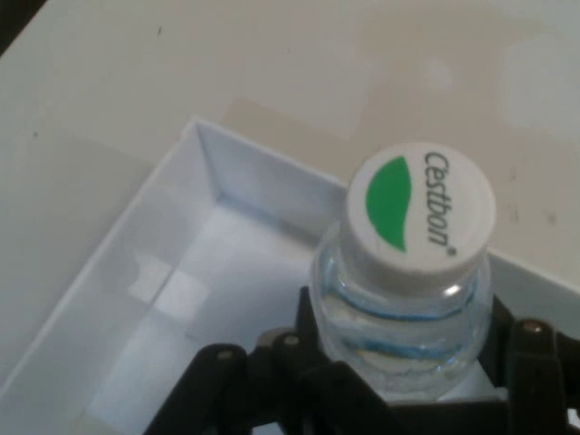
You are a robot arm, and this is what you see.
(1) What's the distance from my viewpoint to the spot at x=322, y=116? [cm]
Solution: It's roughly 35.8 cm from the lens.
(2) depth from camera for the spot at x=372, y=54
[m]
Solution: 0.377 m or so.
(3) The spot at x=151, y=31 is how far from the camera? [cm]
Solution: Looks like 39.1 cm.
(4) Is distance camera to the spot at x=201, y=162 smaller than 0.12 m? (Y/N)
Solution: N
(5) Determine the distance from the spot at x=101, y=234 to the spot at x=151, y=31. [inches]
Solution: Looks like 6.0 in.
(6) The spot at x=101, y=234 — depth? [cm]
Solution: It's 33.0 cm away.
